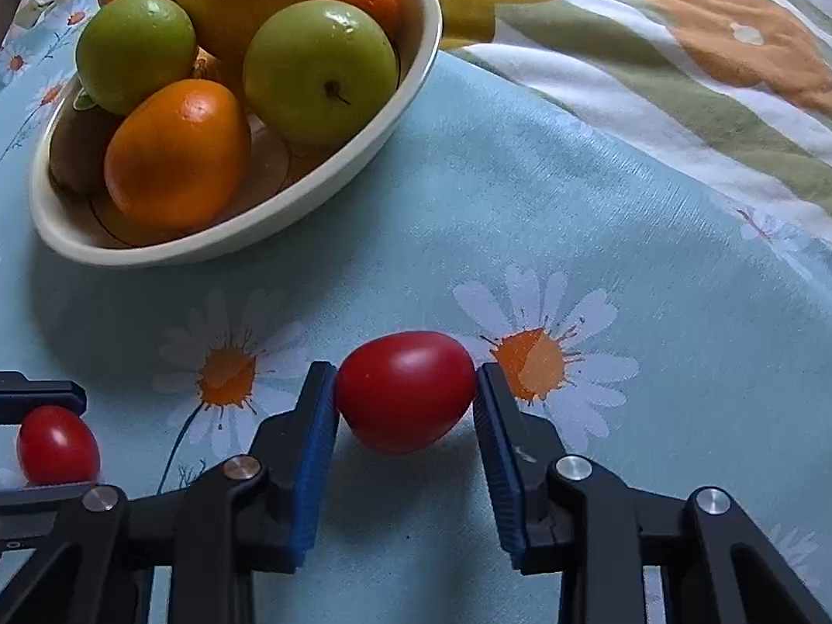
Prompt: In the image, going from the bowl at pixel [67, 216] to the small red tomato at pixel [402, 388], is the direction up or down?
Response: down

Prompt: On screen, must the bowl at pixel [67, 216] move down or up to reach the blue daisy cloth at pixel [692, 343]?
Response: down

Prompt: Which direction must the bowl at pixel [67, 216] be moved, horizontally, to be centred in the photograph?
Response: right

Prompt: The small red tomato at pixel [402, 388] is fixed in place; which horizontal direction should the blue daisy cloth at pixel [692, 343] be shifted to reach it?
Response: left

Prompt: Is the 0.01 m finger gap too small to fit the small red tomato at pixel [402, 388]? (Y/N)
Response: Y

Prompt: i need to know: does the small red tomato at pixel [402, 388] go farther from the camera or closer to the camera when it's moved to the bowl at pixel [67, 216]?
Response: farther

